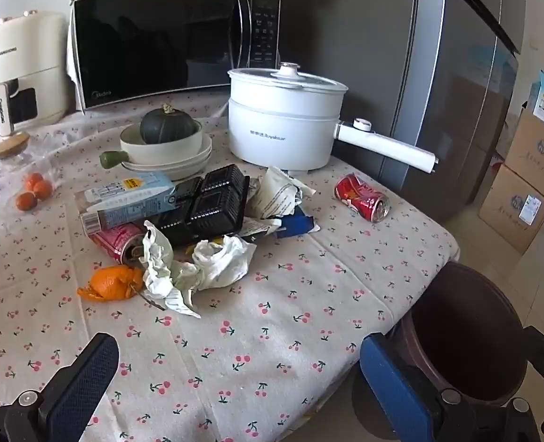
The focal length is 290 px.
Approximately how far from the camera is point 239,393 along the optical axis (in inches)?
8.44

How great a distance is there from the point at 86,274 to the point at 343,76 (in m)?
0.715

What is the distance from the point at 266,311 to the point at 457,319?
414 millimetres

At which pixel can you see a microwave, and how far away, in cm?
(174,43), 49.5 cm

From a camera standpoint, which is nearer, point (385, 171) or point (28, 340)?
point (28, 340)

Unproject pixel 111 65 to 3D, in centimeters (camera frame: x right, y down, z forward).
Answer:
(-30.1, -31.8, 44.4)

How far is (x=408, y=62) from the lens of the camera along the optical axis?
52.0 cm

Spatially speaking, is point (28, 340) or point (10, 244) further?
point (10, 244)

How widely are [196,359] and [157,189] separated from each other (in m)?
0.192

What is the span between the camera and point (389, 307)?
302 millimetres

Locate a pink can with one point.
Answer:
(118, 241)

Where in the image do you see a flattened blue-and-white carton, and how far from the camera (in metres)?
(130,201), 0.294 metres

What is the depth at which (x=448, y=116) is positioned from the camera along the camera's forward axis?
0.609 metres

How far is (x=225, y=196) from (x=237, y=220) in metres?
0.031

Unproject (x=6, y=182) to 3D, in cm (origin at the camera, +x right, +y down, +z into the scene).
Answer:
(-50.7, -9.5, 38.1)

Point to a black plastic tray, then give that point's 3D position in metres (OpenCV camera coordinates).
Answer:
(210,208), at (-0.068, -0.014, 0.316)

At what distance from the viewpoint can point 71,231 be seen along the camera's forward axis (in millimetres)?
352

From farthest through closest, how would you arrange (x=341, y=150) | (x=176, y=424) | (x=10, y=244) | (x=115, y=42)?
(x=341, y=150), (x=115, y=42), (x=10, y=244), (x=176, y=424)

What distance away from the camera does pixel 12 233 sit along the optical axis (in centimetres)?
32.8

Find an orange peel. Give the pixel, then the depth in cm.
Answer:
(111, 284), 26.5 cm

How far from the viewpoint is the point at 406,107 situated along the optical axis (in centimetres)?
56.6

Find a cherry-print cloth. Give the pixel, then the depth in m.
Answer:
(231, 349), 0.249 m

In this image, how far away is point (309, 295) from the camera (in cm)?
30.5
